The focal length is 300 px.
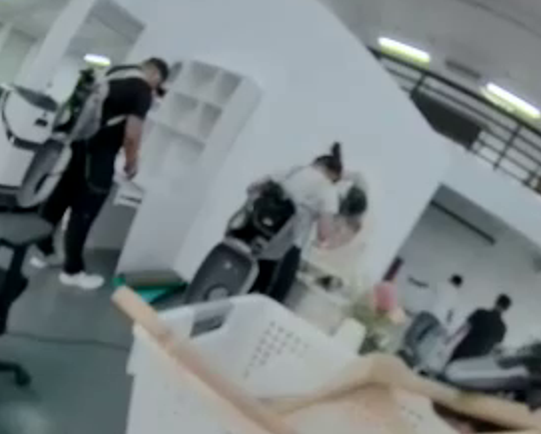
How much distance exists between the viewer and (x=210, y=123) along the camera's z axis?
267.2 cm

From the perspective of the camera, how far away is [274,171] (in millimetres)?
2559

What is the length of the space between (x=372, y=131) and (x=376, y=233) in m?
0.79

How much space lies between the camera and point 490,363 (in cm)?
20.7

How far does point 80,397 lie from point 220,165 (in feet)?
6.76

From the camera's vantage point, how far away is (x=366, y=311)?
601 mm

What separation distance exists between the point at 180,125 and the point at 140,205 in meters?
0.87

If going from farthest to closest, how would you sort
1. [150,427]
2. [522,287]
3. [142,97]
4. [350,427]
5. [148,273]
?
[522,287] > [148,273] > [142,97] > [350,427] > [150,427]

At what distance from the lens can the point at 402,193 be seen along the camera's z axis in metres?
2.13

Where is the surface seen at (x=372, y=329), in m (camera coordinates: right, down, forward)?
(0.220, 0.239, 0.601)

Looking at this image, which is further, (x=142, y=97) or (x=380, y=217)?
(x=380, y=217)

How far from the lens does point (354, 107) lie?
238.7 centimetres

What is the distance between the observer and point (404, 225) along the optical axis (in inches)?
81.83

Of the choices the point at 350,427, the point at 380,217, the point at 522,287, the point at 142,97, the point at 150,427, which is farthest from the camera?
the point at 522,287

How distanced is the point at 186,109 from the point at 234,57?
0.67m

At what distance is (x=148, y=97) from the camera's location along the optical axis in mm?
1936

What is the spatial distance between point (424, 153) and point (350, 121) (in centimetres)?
61.5

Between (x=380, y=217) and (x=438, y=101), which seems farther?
(x=438, y=101)

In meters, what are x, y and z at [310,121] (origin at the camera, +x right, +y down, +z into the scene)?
(0.295, -0.776, 2.515)

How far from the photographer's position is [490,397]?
0.617 feet

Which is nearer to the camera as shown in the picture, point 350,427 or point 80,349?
point 350,427

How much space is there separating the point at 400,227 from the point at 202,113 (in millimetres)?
1879

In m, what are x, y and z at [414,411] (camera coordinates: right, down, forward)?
(0.198, 0.268, 0.329)
